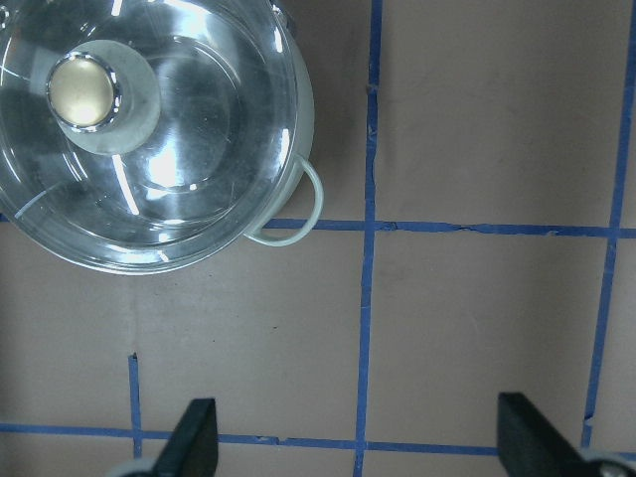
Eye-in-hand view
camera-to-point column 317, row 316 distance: 19 inches
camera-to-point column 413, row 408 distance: 19 inches
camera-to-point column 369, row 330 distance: 19 inches
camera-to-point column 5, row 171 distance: 13 inches
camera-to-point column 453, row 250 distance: 18 inches
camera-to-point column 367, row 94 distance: 17 inches
